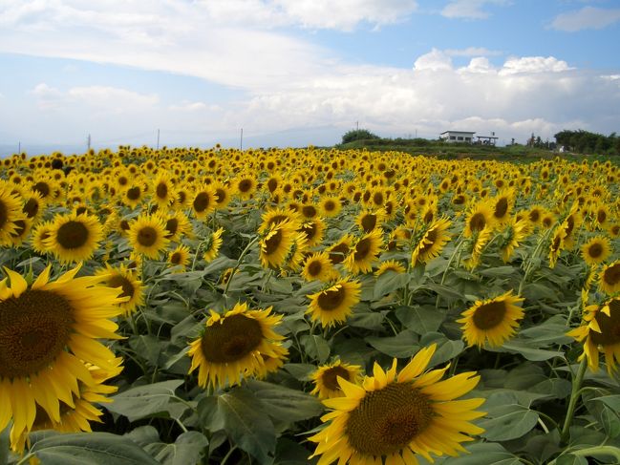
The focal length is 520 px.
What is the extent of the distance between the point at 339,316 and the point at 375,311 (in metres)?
0.52

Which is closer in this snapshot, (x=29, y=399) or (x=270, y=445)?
(x=29, y=399)

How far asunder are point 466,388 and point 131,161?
15192 mm

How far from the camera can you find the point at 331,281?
2.88 meters

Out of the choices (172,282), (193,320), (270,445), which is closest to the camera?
(270,445)

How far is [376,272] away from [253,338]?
1489 mm

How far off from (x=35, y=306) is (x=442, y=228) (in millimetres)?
2503

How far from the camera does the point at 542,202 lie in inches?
304

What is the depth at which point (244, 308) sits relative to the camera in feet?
6.13

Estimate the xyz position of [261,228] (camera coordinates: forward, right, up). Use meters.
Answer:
(3.20, -0.30, 0.02)

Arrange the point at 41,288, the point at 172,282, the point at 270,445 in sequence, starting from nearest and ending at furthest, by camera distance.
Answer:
1. the point at 41,288
2. the point at 270,445
3. the point at 172,282

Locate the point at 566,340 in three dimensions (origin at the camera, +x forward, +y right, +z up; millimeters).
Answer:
(2185, 1080, -454)

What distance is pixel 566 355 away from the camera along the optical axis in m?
2.40

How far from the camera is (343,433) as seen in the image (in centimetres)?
134

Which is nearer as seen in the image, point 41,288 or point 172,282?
point 41,288

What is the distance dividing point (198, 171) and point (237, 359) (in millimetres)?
8533

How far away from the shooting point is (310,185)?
7980 millimetres

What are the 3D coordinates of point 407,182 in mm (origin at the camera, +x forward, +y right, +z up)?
(7525, 1410, 719)

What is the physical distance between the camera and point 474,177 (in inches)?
371

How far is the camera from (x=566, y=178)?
9.10 m

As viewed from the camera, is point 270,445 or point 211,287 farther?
point 211,287

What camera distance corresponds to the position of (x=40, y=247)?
158 inches

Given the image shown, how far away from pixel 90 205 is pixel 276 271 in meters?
3.18
